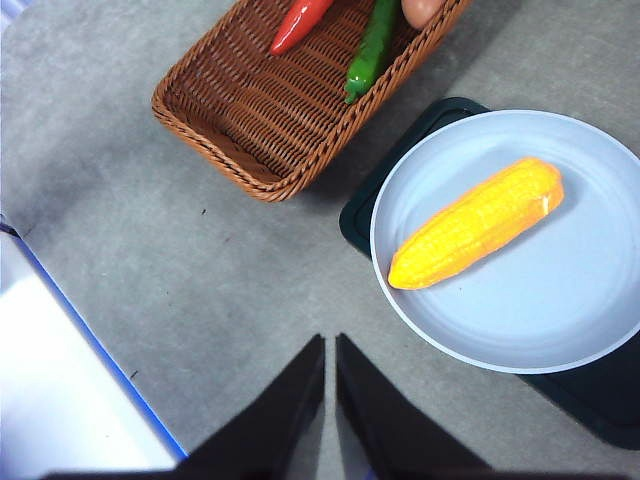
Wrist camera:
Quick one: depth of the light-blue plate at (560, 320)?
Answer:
0.309 meters
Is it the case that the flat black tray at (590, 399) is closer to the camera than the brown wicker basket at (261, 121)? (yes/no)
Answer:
yes
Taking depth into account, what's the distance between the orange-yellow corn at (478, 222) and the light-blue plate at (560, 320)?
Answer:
0.088 meters
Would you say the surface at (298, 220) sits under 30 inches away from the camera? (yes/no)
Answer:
yes
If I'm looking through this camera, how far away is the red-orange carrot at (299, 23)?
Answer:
0.439 meters
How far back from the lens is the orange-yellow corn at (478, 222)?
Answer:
0.305 meters
